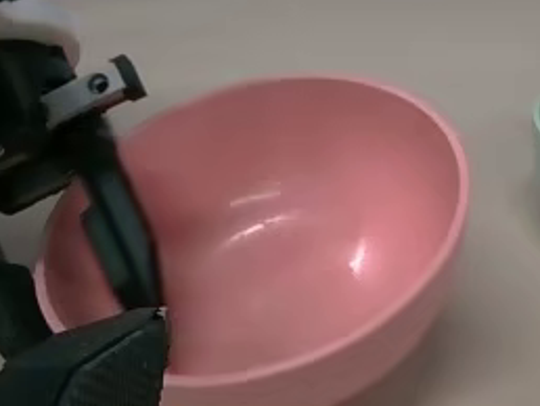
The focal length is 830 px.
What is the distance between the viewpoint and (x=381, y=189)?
303 mm

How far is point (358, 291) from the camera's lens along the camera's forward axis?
29.3cm

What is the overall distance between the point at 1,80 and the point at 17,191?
1.49 inches

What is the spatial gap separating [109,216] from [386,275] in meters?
0.10

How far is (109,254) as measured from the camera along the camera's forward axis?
0.27 metres

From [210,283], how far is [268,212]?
0.04m

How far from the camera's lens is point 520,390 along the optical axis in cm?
27.1

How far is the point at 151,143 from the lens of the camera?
0.30m

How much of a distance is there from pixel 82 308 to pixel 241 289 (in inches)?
2.23

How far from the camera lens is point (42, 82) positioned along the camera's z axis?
26.9cm

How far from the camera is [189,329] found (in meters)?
0.28

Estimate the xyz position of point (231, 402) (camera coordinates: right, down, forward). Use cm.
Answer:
(-1.0, 5.4, 22.4)

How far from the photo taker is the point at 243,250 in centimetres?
31.3

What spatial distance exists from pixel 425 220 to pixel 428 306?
57mm

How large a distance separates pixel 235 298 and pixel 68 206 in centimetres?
6.5

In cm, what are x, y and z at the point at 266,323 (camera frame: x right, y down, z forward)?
(-0.1, 4.2, 28.6)

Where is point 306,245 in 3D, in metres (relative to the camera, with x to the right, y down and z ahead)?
(0.014, 0.016, 0.311)

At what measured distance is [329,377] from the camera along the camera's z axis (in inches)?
8.77
